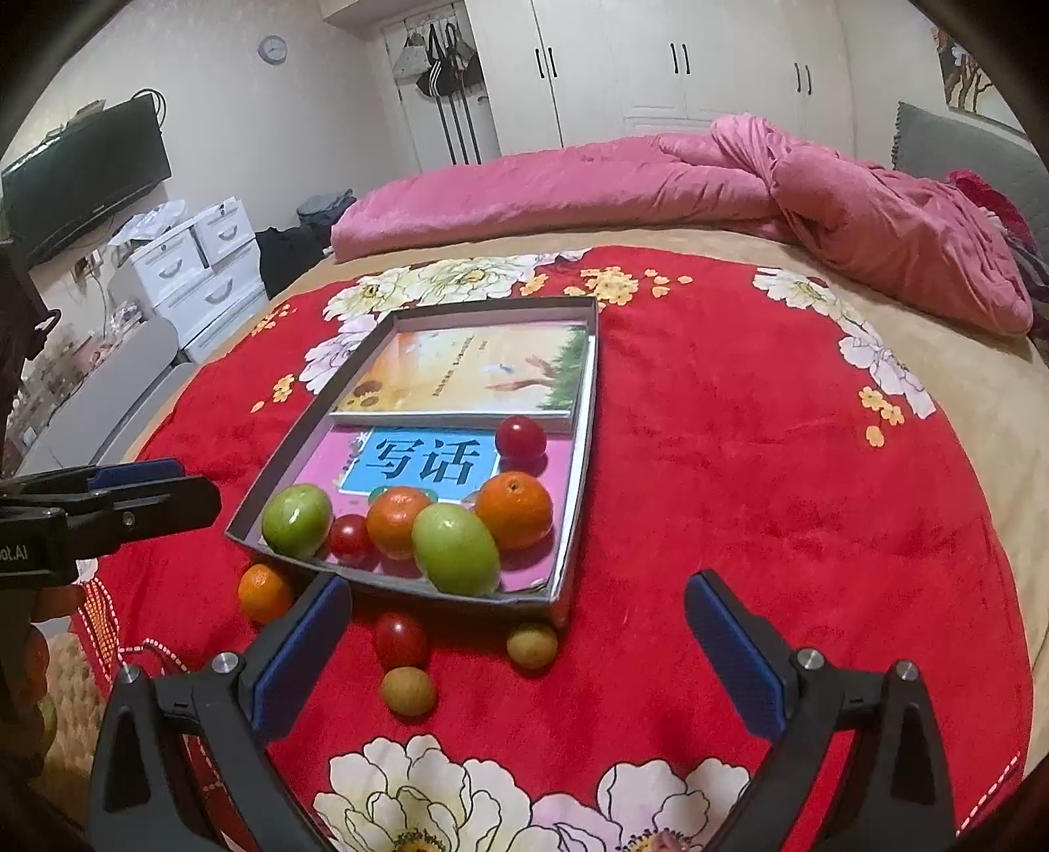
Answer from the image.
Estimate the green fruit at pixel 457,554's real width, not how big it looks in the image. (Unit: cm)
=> 3.9 cm.
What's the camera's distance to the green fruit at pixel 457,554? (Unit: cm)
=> 17.8 cm.
